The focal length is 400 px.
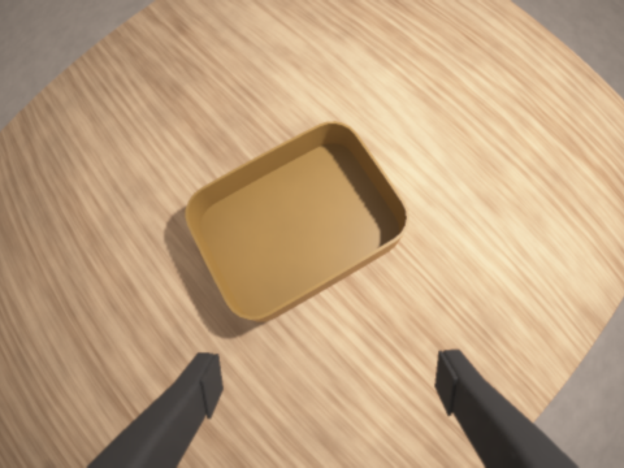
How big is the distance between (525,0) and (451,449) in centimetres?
175.5

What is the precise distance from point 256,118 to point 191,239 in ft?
0.53

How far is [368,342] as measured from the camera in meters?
0.38

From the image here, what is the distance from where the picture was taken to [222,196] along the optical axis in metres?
0.42

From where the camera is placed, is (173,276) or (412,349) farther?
(173,276)

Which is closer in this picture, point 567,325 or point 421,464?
point 421,464

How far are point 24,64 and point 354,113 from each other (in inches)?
68.67

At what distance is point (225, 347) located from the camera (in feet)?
1.27

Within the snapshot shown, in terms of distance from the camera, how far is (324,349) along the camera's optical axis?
1.260 ft

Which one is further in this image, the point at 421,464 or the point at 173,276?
the point at 173,276

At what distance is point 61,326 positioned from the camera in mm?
398

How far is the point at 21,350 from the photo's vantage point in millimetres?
391

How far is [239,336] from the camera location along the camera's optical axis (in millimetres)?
390

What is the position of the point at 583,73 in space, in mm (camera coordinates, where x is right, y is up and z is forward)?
(405, 242, 466)

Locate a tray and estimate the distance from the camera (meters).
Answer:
(295, 220), 0.417 meters

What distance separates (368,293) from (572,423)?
3.324 feet

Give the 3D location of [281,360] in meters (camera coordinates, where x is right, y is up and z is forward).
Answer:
(-0.031, -0.126, 0.382)

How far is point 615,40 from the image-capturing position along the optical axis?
1282 millimetres
